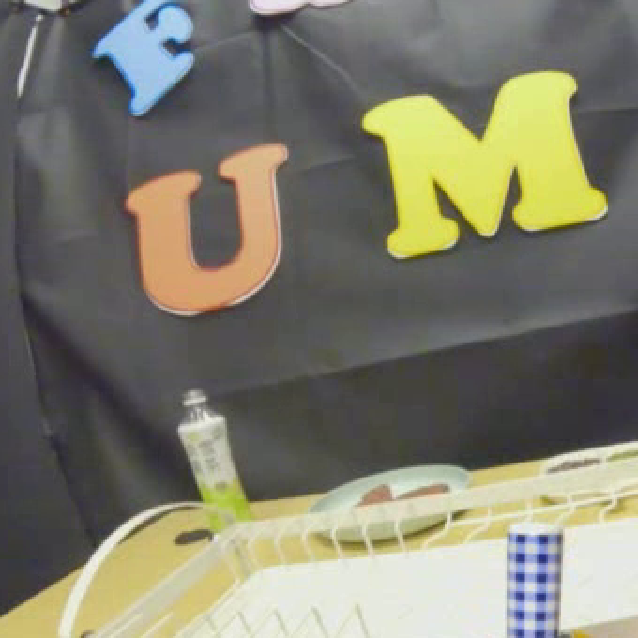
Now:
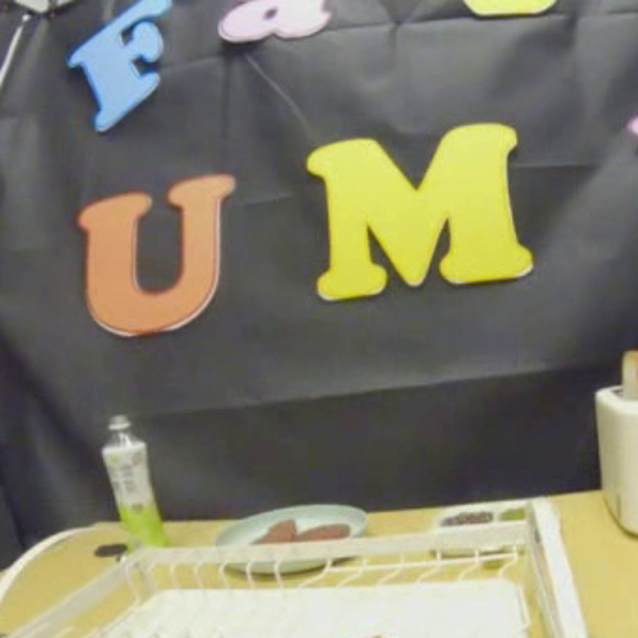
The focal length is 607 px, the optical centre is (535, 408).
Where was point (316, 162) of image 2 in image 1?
[371, 122]
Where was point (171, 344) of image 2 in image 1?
[237, 319]
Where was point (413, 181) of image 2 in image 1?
[476, 132]
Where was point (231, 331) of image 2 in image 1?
[299, 300]
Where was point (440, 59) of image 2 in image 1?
[484, 15]
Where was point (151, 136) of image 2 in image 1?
[191, 114]
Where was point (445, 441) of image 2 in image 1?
[540, 394]
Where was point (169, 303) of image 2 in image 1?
[231, 276]
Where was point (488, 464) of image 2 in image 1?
[583, 413]
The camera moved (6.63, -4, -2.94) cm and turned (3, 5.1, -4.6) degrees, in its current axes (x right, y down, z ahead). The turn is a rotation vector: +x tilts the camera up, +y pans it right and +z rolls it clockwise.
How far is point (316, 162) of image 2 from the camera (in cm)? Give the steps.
Match in image 1: (371, 122)
Lens distortion: too large to triangulate
Depth by eye ≈ 87.2 cm
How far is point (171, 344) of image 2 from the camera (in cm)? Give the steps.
Match in image 1: (237, 319)
Lens distortion: too large to triangulate
Depth by eye ≈ 86.8 cm
